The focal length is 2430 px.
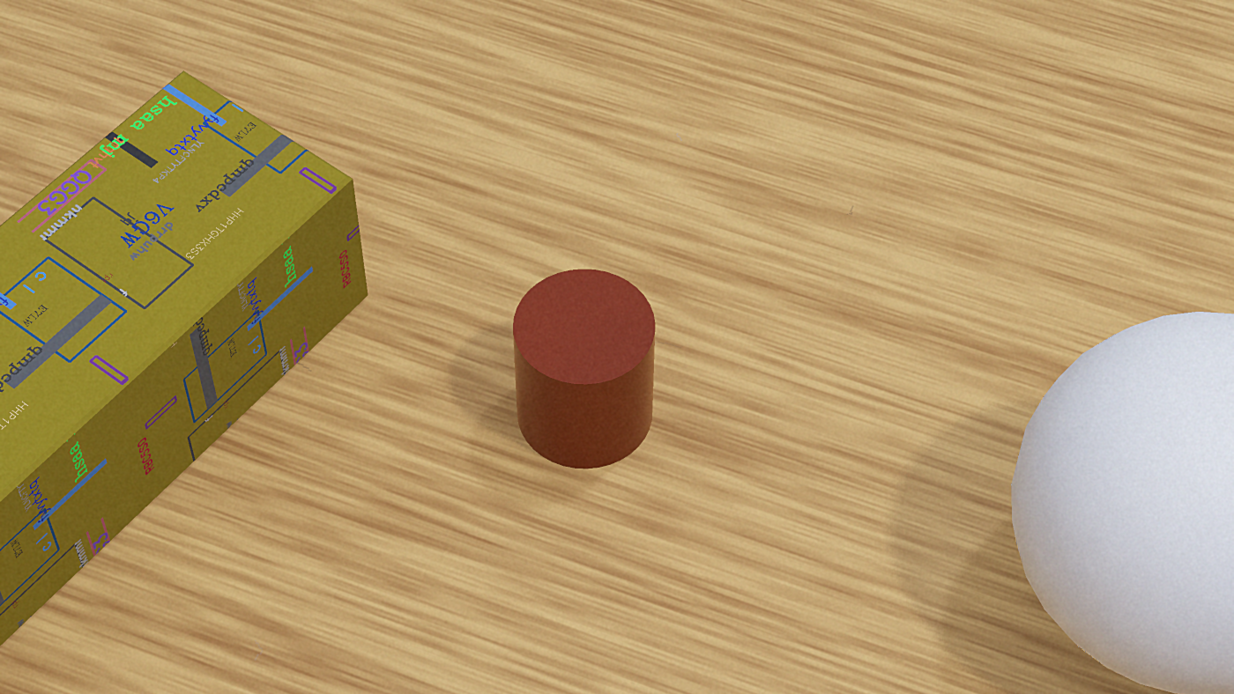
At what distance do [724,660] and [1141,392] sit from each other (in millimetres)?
93

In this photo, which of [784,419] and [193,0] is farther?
[193,0]

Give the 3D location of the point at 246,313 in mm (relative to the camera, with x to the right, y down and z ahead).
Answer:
(-69, -6, 452)

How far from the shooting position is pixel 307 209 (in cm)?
45.3

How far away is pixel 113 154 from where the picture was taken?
1.512 feet

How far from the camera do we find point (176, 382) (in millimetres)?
445

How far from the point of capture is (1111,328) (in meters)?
0.486

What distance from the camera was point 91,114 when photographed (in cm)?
51.7

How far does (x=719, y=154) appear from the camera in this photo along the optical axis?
0.512 meters

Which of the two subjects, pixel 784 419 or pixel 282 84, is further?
pixel 282 84

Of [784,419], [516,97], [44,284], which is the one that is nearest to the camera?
[44,284]

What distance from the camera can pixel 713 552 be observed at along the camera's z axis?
456 mm

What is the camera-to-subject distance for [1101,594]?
1.322 feet

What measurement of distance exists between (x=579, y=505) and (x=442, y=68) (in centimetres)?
11.5

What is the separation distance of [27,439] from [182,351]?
0.109ft

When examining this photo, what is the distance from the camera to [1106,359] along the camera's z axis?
0.413m

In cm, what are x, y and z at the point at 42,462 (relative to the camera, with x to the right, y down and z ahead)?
(-10.0, 2.0, 42.2)

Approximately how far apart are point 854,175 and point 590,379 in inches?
3.74

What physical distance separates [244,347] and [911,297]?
5.28 inches

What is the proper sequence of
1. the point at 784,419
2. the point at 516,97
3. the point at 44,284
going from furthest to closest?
1. the point at 516,97
2. the point at 784,419
3. the point at 44,284

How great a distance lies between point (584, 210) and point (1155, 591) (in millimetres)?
158

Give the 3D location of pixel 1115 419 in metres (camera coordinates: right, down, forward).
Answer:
(0.082, 0.012, 0.402)
